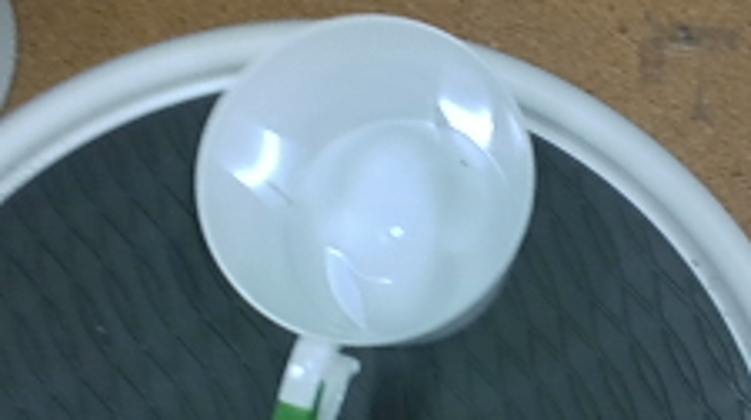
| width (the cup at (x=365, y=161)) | 7.4 cm |
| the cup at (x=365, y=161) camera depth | 27.2 cm |
